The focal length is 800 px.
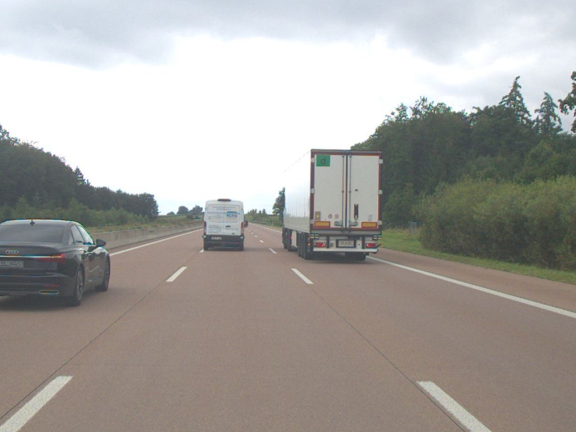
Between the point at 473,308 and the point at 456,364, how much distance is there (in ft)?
19.0

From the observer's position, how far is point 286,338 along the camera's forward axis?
34.3 feet

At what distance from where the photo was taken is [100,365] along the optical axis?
8.35 metres

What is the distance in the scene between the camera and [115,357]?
29.0 feet

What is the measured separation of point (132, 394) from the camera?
7018 millimetres

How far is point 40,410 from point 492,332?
22.9ft

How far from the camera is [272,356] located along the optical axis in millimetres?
9009

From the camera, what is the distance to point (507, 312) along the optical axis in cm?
1391

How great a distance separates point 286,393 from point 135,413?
155 cm

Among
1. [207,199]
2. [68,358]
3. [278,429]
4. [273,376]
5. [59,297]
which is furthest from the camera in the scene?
[207,199]

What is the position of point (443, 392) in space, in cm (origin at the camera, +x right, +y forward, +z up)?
(140, 732, -153)

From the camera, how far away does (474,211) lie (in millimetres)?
41696

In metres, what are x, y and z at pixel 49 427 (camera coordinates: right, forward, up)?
(-1.76, 5.84, -1.49)

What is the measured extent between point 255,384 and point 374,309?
664 cm

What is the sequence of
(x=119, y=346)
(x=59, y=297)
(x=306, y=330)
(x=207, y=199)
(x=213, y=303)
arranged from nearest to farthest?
(x=119, y=346), (x=306, y=330), (x=59, y=297), (x=213, y=303), (x=207, y=199)

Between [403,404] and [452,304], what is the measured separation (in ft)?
27.5

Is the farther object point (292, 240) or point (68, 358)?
point (292, 240)

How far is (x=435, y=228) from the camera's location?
1887 inches

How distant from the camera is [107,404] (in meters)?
6.55

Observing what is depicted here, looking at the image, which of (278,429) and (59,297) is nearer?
(278,429)

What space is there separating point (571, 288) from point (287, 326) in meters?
9.89

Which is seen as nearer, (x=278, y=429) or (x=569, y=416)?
(x=278, y=429)

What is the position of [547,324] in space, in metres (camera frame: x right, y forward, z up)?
(3.92, 12.29, -1.56)
